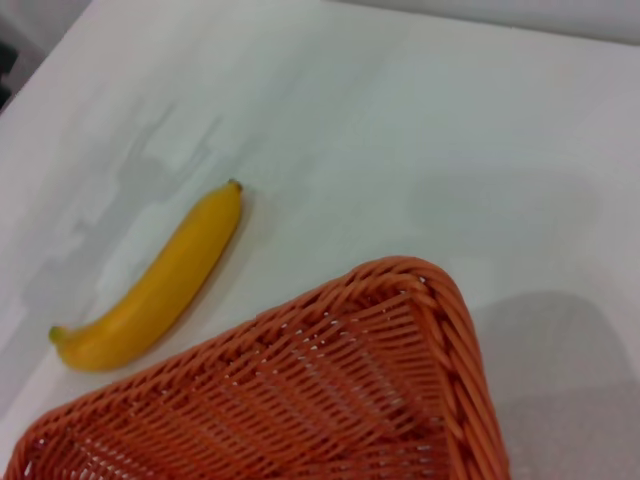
real distance pixel (x=403, y=447) to pixel (x=565, y=46)	26.4 cm
depth of pixel (x=417, y=249)	34.8 cm
spatial distance pixel (x=417, y=249) to pixel (x=16, y=270)	36.4 cm
pixel (x=240, y=94)-pixel (x=565, y=46) closer to camera	Pixel (x=565, y=46)
lens-to-pixel (x=58, y=367) distance	44.6 cm
more distant: pixel (x=16, y=270) or pixel (x=584, y=184)	Pixel (x=16, y=270)
3D distance between pixel (x=58, y=367) and pixel (x=584, y=184)	37.5 cm
estimated depth of pixel (x=403, y=447)	29.0 cm
